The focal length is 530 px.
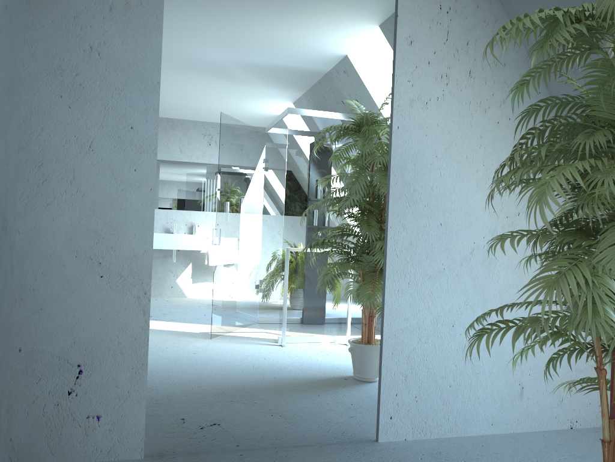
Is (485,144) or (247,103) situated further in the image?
(485,144)

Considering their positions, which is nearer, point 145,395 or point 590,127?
point 590,127

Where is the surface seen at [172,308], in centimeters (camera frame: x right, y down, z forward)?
(-60, 34, 235)

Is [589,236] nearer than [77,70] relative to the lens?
Yes

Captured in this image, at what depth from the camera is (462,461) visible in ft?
7.96

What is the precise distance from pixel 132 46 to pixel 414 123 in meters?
1.35

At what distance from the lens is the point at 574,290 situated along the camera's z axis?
1401 mm

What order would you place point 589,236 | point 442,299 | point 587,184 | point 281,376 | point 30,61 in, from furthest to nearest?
point 442,299, point 281,376, point 30,61, point 589,236, point 587,184

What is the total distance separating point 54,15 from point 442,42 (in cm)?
179

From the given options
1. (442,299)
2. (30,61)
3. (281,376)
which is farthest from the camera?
(442,299)

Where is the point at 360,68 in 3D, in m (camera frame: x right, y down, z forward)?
(0.25, -0.78, 2.57)

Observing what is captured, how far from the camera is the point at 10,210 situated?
2.07 metres

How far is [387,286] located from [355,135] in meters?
0.75

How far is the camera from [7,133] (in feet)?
6.52

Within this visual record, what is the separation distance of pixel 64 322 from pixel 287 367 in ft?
3.26

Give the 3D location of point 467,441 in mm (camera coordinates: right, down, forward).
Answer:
(802, 1051, 2667)

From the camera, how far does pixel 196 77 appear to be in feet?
7.75

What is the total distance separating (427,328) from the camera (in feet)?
8.75

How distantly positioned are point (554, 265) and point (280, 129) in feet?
4.58

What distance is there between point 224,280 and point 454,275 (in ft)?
3.81

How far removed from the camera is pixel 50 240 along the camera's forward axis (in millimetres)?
2196

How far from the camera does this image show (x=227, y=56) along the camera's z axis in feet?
7.87

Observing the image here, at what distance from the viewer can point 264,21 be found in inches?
96.2
